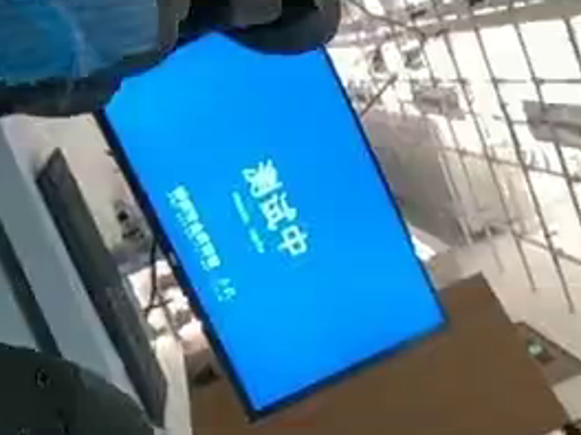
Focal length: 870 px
What's the depth to the surface at <251, 168> (feet)? Number only. Answer: 4.0
How far does the surface at <366, 363> lie from the point of view of this shot (feet)? Number only. Answer: 4.2
Can you tell how far the blue lit screen at <276, 229> is from the camera (feet)? Number only. Answer: 4.0
distance from camera to the surface at <221, 339> (feet)? Number only. Answer: 4.1
How far back from the lens is the surface at <113, 121> (feet)? Number only. Answer: 3.9
